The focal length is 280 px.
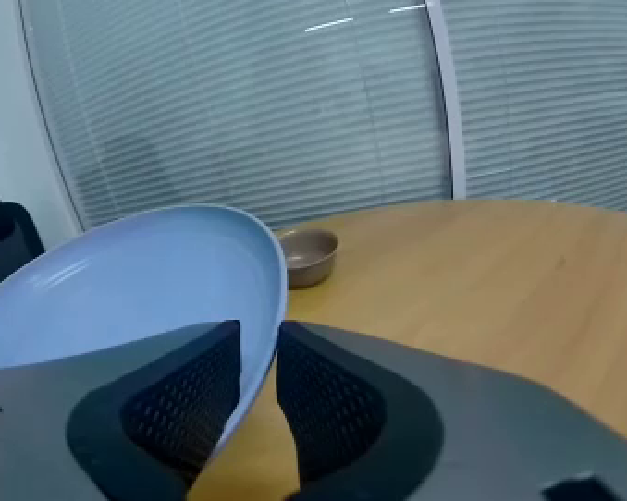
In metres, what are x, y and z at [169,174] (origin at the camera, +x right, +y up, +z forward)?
(-0.381, 0.190, 0.659)

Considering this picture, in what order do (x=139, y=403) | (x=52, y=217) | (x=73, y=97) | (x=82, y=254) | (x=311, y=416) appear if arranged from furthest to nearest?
1. (x=52, y=217)
2. (x=73, y=97)
3. (x=82, y=254)
4. (x=311, y=416)
5. (x=139, y=403)

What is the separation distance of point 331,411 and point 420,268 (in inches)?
14.45

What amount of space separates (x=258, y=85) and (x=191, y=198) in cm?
34.5

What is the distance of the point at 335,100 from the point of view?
22.13 inches

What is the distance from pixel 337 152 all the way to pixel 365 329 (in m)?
0.422

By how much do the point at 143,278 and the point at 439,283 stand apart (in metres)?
0.356

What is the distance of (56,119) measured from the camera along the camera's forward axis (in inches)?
22.72

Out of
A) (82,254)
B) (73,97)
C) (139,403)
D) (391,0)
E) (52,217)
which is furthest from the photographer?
(52,217)

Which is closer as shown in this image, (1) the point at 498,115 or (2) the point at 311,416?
(2) the point at 311,416

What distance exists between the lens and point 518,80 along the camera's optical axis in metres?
0.506

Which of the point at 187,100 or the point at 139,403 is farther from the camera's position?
the point at 187,100

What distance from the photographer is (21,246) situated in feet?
1.744

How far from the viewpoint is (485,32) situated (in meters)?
0.458

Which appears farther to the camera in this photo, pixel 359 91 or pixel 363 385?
pixel 359 91

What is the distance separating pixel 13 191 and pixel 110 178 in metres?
0.328

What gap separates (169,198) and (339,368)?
2.453ft

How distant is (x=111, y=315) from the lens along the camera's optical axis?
0.170 m

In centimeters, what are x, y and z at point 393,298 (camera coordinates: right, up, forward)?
(10.5, -6.5, 38.2)

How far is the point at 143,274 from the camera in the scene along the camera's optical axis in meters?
0.184

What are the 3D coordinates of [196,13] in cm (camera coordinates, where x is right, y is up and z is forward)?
(-25.7, 53.5, 45.6)

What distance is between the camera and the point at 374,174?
0.645 metres

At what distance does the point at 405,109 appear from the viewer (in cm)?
56.8
